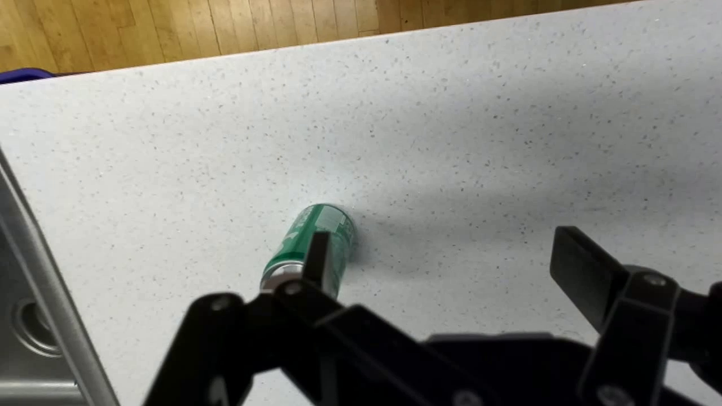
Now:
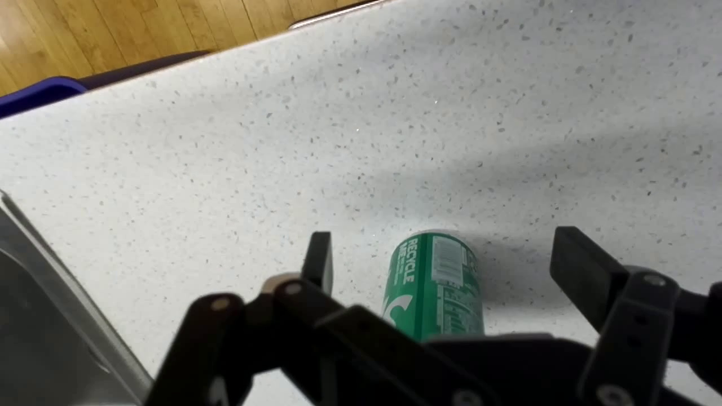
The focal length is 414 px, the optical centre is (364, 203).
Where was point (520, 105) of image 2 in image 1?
[385, 122]
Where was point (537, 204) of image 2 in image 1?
[395, 191]
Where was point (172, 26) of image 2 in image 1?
[145, 44]
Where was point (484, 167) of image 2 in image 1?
[361, 161]
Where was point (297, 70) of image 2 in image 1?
[244, 79]
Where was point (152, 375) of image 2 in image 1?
[84, 320]
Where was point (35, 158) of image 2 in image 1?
[31, 116]
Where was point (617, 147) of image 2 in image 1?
[442, 157]
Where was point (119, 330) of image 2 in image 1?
[64, 273]
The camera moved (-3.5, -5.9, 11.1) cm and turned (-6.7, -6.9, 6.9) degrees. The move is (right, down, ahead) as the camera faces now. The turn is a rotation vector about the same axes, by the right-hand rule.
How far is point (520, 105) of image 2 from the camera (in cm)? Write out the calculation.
In image 1: (385, 122)
Lens distortion: small
Corrected for the turn = (385, 122) rotated by (6.7, 6.9, -6.9) degrees = (424, 64)
Disparity in x = 424 - 520 = -96 px
Pixels from centre = 424 - 364 = 60 px
Depth = (focal length × move right - pixels from centre × move ahead) / disparity = (414 × (-3.5) - 60 × 11.1) / (-96) = (-1449 - 666) / (-96) = -2115 / (-96) = 22.0 cm
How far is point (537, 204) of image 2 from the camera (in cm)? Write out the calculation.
In image 1: (395, 191)
Lens distortion: small
Corrected for the turn = (395, 191) rotated by (6.7, 6.9, -6.9) degrees = (442, 135)
Disparity in x = 442 - 537 = -95 px
Pixels from centre = 442 - 364 = 78 px
Depth = (focal length × move right - pixels from centre × move ahead) / disparity = (414 × (-3.5) - 78 × 11.1) / (-95) = (-1449 - 865.8) / (-95) = -2314.8 / (-95) = 24.4 cm
